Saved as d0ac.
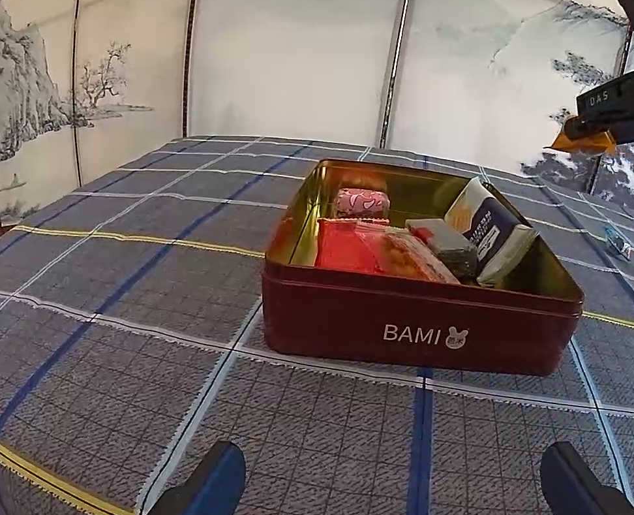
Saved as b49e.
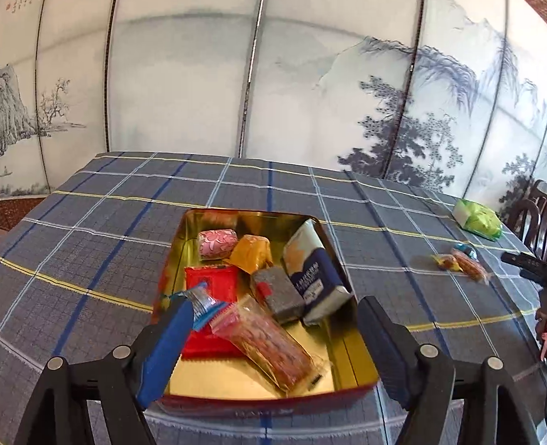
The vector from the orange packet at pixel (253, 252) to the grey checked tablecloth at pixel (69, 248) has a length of 0.270 m.
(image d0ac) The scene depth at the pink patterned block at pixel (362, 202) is 0.376 m.
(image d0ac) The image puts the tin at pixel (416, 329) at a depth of 0.197 m.
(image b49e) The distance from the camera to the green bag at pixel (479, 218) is 0.490 m.
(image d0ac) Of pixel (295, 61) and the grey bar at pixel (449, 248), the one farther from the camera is pixel (295, 61).
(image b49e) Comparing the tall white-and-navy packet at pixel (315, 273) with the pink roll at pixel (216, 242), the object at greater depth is the pink roll.
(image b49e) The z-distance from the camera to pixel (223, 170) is 0.578 m.
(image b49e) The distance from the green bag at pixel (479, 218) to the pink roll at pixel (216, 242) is 0.614 m.
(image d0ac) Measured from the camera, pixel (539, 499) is 0.128 m away.
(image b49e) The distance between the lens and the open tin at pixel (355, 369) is 0.190 m.
